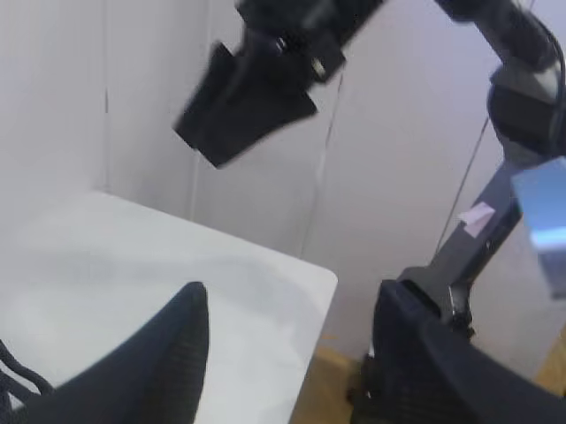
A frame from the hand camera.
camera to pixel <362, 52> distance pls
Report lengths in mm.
1018 mm

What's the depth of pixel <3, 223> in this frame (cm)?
69.3 cm

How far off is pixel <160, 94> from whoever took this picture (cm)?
97.3 cm

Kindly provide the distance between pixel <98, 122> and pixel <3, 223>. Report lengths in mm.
239 mm

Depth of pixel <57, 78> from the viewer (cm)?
68.9 cm

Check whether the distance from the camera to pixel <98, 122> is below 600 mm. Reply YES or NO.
NO

